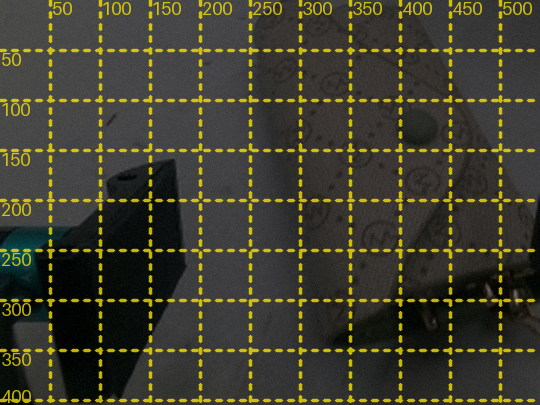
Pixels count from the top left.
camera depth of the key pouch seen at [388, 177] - 11.1 centimetres
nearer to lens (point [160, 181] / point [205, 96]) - point [160, 181]
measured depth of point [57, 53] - 17.6 centimetres
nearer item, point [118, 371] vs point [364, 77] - point [118, 371]
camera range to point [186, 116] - 16.1 centimetres
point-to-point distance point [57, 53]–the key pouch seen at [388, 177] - 13.3 centimetres
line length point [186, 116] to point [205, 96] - 1.1 centimetres
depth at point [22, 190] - 14.5 centimetres
